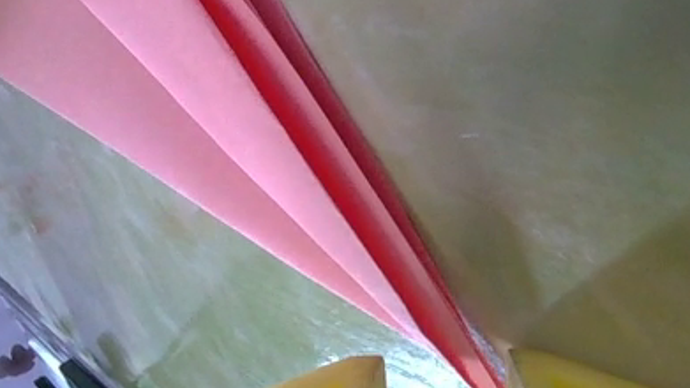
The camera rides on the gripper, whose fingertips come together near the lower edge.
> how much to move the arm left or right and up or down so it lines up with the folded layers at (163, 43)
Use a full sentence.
Pointing the fingers straight at the folded layers at (163, 43) calls for a shift of 4.5 cm to the left and 3.6 cm up.
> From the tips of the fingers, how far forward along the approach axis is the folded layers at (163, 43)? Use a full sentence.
Moving straight along its axis, the tool tip reaches the level of the folded layers at (163, 43) after 3.6 cm.
